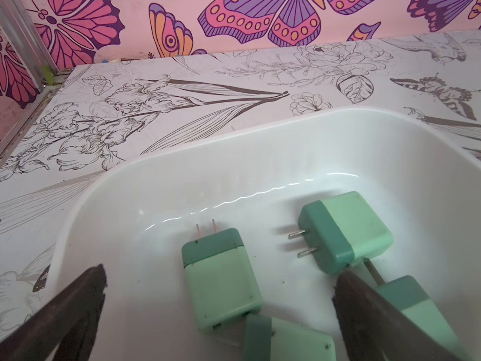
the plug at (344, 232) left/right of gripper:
right
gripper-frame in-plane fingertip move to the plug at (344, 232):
right: 8.2 centimetres, then down: 2.9 centimetres
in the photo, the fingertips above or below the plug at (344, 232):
below
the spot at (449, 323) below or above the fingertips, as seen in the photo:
below
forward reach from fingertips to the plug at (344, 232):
5.3 centimetres
